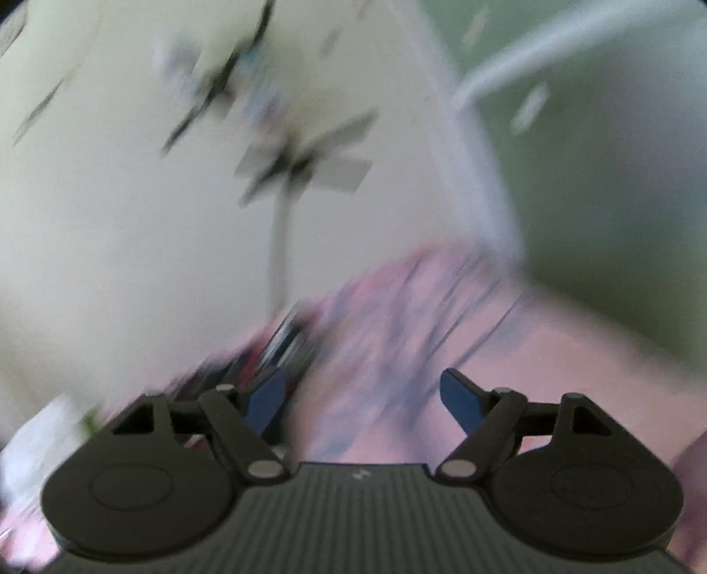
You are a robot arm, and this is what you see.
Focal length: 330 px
[request] How far is the spot at pixel <538, 273> located from the sweater seen at <283, 349>? No need to be exact. Tell me briefly.
[reply] ~390 millimetres
[request] What's the distance from my viewpoint to the sweater seen at <283, 349>? No need to be exact. Tell me briefly.
[reply] Roughly 427 millimetres from the viewpoint.
[request] I wonder if the spot at pixel <340, 157> is further away from the camera than the spot at pixel <381, 387>.
[reply] Yes
[request] Any idea how far the spot at pixel <381, 387> is from the spot at pixel <340, 157>? No need to be exact. Tell me briefly.
[reply] About 393 millimetres.
[request] Distance from camera: which is greater, the spot at pixel <453, 422> or the spot at pixel <571, 270>? Tell me briefly.
[reply] the spot at pixel <571, 270>
[request] Straight-line distance, the spot at pixel <630, 197> to the spot at pixel <571, 270>? No need to be exact. Tell me briefly.
[reply] 162 millimetres or so.
